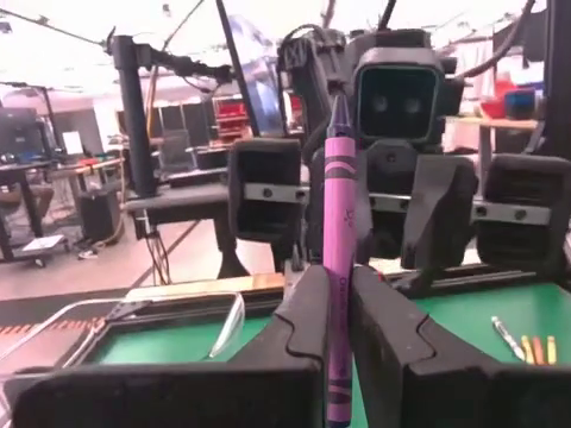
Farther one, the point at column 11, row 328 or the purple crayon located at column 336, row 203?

point at column 11, row 328

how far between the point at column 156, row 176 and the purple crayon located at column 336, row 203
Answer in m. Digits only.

1.005

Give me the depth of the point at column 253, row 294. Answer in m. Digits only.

0.679

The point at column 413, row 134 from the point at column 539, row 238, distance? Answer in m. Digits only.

0.089

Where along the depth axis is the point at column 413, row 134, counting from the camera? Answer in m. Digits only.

0.220

